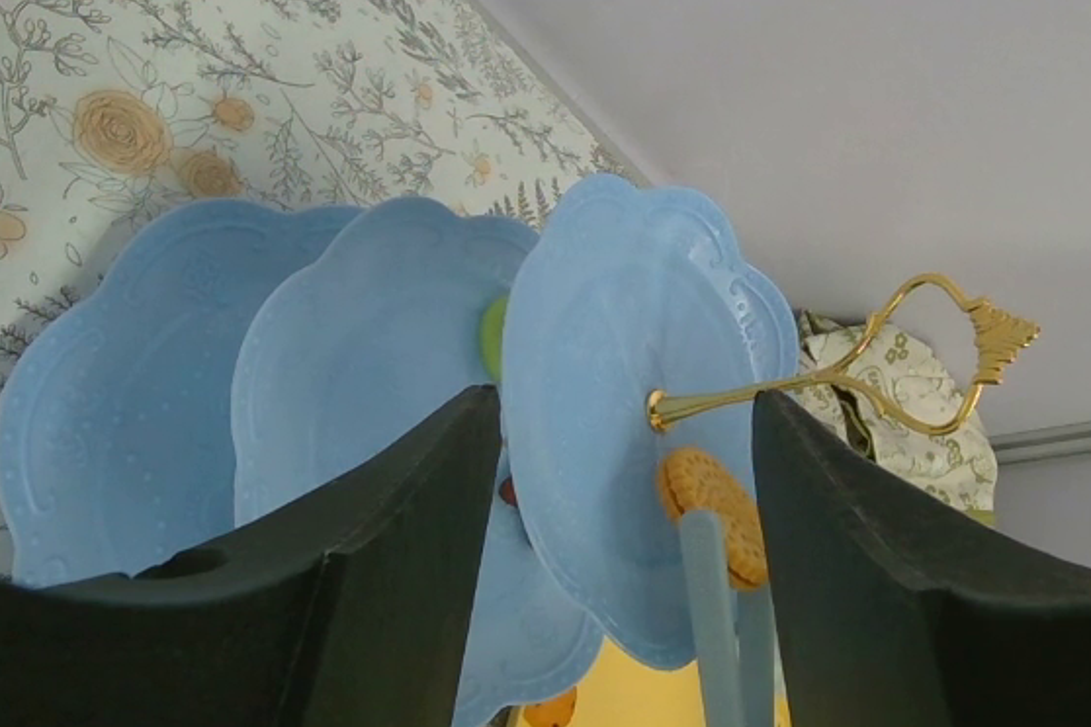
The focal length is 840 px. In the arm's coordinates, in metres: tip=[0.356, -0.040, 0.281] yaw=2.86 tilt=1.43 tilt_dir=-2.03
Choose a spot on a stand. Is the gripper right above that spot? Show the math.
Stand: at (374, 346)
Going straight down, the gripper lands at: (53, 552)
Error right in the image ≈ 0.055 m
Error up in the image ≈ 0.073 m
Image right, in the arm's axes = (cos(yaw), sin(yaw)) = (cos(2.86), sin(2.86)) = (-0.961, 0.278)
Image up, in the arm's axes = (-sin(yaw), cos(yaw)) = (-0.278, -0.961)
Move = error right · image right + error up · image up = 0.055 · (-0.961, 0.278) + 0.073 · (-0.278, -0.961) = (-0.073, -0.055) m
New position = tip + move = (0.356, -0.040) + (-0.073, -0.055) = (0.283, -0.095) m
Length of the move = √((-0.073)² + (-0.055)²) = 0.091 m
Lined up (within 0.02 m)? 0.091 ≥ 0.02, so no
